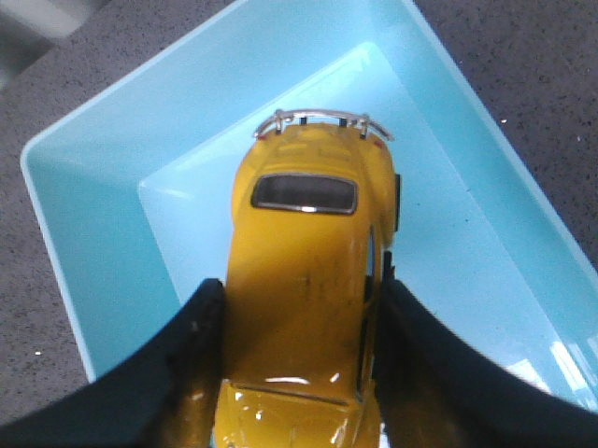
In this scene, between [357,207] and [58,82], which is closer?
[357,207]

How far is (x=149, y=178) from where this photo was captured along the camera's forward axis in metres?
0.368

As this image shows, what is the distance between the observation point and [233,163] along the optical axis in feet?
1.152

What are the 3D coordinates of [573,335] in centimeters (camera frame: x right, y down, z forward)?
(14.2, 6.8, 24.2)

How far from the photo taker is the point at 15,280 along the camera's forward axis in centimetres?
39.6

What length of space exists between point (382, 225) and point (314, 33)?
0.715 feet

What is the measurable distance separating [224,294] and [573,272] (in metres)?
0.162

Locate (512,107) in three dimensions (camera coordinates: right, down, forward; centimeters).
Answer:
(14.1, -6.5, 30.8)

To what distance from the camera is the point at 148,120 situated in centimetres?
30.3

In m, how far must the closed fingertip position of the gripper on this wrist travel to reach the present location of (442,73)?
0.163

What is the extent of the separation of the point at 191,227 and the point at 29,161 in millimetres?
116

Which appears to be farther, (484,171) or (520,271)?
(520,271)

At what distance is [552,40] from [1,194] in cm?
45.8

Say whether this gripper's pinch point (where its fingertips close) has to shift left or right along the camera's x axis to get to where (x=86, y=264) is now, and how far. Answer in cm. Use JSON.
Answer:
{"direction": "left", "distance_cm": 12.8}

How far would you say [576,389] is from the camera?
0.264 meters

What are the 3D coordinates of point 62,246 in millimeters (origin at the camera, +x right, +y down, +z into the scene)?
(-138, 24, 270)

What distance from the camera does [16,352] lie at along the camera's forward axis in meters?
0.384

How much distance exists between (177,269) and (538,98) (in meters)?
0.279

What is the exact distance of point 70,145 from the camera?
0.959ft

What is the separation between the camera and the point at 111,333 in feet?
0.884

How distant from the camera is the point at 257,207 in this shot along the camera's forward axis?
107mm

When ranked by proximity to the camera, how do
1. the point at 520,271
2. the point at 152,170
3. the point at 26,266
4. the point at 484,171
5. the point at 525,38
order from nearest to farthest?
the point at 484,171, the point at 520,271, the point at 525,38, the point at 152,170, the point at 26,266

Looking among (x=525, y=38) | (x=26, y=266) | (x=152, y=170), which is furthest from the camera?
(x=26, y=266)

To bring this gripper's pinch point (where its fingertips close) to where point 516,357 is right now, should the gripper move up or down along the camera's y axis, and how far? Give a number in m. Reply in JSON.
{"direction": "down", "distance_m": 0.059}

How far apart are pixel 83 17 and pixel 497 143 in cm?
35.6

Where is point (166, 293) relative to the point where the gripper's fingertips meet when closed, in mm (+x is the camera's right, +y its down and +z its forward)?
(-96, 31, 219)

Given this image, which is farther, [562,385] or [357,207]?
[562,385]
